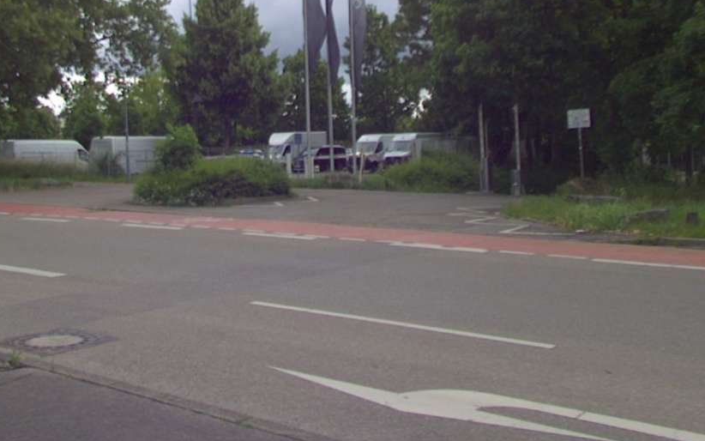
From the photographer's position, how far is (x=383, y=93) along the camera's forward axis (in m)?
63.1

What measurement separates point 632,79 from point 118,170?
2520 cm

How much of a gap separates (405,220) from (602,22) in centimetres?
970

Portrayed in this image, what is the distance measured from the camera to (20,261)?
39.2 feet

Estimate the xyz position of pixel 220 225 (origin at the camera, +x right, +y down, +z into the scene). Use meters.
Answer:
(-2.78, 0.11, 17.84)

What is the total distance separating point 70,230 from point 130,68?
20680 mm

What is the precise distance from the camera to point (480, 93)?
28.1 meters

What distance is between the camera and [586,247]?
1406cm

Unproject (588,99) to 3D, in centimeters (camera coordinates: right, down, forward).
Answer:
(687, -354, 2623)

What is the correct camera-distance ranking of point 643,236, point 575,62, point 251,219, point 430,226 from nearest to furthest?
point 643,236 → point 430,226 → point 251,219 → point 575,62

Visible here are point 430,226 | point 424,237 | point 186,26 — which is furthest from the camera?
point 186,26

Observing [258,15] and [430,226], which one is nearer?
[430,226]

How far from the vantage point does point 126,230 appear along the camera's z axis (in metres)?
16.7

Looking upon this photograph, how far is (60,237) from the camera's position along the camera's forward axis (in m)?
15.4

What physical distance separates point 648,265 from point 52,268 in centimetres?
788

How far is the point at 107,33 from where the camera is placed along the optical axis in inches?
1327

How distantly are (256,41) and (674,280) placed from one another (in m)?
33.3

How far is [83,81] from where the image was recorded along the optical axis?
36.5 m

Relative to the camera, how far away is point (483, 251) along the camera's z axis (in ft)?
43.6

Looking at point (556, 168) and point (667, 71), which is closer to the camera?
point (667, 71)

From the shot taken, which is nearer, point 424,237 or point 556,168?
point 424,237

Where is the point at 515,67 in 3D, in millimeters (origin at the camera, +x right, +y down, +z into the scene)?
(4663, -4381, 25555)

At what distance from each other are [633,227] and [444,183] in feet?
73.7
